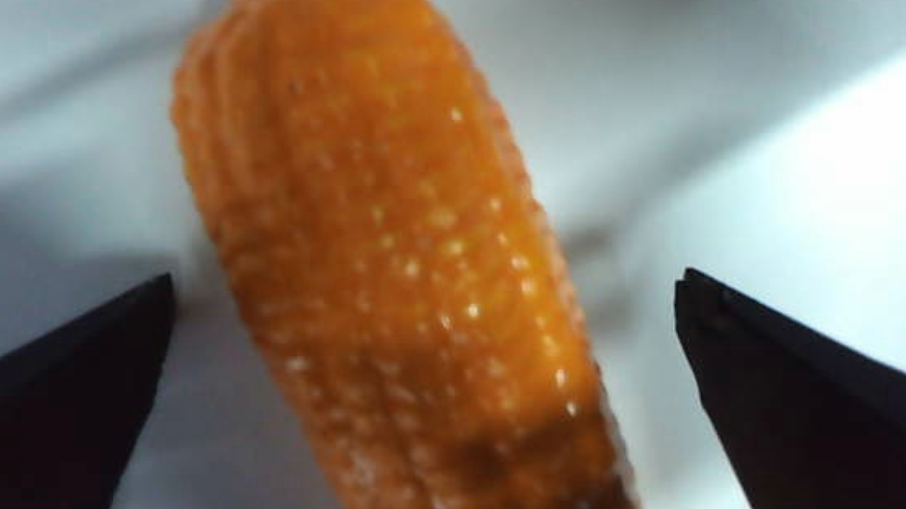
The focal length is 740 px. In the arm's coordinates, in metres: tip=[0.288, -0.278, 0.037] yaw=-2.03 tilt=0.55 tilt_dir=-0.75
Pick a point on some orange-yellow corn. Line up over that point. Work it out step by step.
Orange-yellow corn: at (391, 256)
Where the gripper would land: (427, 297)
Gap right in the picture ~ -0.010 m
Gap up in the picture ~ 0.007 m
Picture right, in the arm's axes = (cos(yaw), sin(yaw)) = (cos(-2.03), sin(-2.03)) = (-0.443, -0.896)
Picture up, in the arm's axes = (-sin(yaw), cos(yaw)) = (0.896, -0.443)
Move = gap right * picture right + gap up * picture up = -0.010 * (-0.443, -0.896) + 0.007 * (0.896, -0.443) = (0.011, 0.006) m
Goal = tip + move = (0.288, -0.278) + (0.011, 0.006) = (0.299, -0.272) m
Length of the move = sqrt(0.011**2 + 0.006**2) = 0.013 m
Already lined up (within 0.02 m)? 0.013 < 0.02, so yes
